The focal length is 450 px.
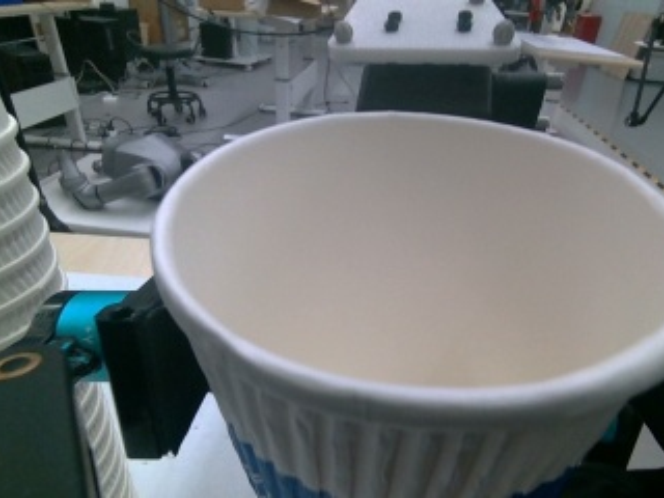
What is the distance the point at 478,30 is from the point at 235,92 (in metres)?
3.82

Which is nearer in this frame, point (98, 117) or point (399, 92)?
point (399, 92)

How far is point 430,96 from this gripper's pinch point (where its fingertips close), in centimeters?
5.9

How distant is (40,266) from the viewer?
7.54 inches

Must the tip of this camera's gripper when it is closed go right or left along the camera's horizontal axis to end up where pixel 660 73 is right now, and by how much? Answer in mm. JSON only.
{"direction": "right", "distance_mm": 1907}

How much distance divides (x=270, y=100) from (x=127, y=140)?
5.621 feet

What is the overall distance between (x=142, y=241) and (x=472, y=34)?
23.18 inches

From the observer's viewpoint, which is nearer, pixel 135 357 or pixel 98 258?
pixel 135 357

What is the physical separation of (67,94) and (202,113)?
3.051 ft

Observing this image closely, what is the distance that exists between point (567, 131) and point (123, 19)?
11.122ft

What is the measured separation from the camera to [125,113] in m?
2.97

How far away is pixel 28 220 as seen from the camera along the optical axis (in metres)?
0.18

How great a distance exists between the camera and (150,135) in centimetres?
201.5

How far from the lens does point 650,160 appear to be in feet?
8.68

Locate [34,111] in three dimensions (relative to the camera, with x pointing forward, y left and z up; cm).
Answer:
(214.0, 136.5, 63.5)

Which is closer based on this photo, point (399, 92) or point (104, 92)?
point (399, 92)

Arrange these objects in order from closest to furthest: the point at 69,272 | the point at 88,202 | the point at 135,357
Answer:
the point at 135,357 → the point at 69,272 → the point at 88,202

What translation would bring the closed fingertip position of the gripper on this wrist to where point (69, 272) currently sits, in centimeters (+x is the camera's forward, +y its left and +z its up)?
(44.4, 33.1, -2.2)

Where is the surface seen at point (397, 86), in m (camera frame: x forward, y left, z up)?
(0.137, -0.020, 0.050)

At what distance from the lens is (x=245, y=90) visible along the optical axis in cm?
376.0

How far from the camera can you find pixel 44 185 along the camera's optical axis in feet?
6.70

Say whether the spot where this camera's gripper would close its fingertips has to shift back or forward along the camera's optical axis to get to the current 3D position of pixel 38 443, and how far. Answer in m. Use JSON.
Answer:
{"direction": "back", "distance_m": 0.062}

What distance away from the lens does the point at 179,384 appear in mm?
76

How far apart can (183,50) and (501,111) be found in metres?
3.10

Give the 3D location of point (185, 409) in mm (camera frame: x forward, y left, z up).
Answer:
(79, 25, -28)

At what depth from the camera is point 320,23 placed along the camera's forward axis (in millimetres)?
2317

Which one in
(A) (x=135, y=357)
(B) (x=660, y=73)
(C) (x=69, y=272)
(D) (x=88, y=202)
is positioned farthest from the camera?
(B) (x=660, y=73)
